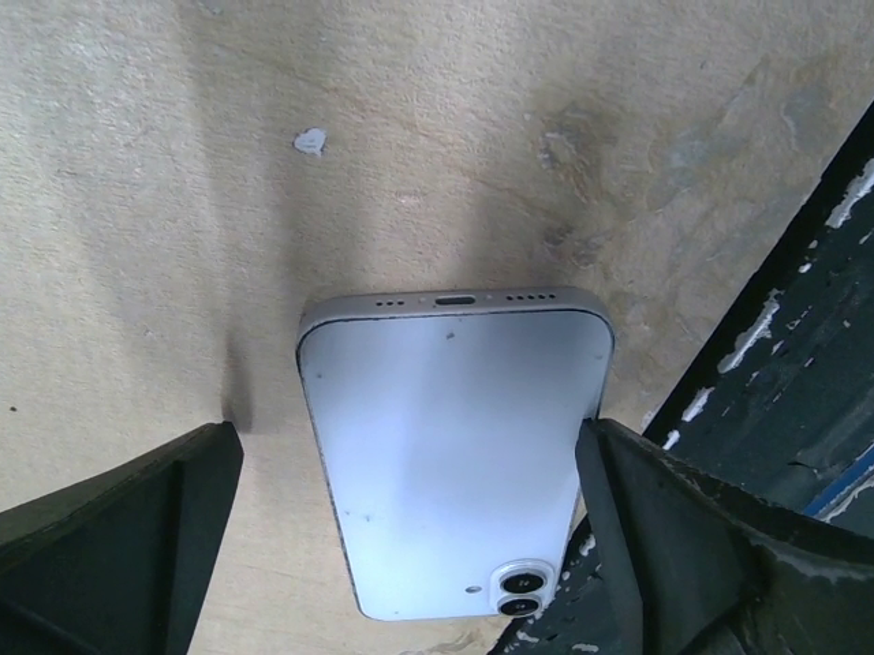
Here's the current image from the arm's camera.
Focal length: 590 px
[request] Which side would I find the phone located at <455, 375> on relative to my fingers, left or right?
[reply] Right.
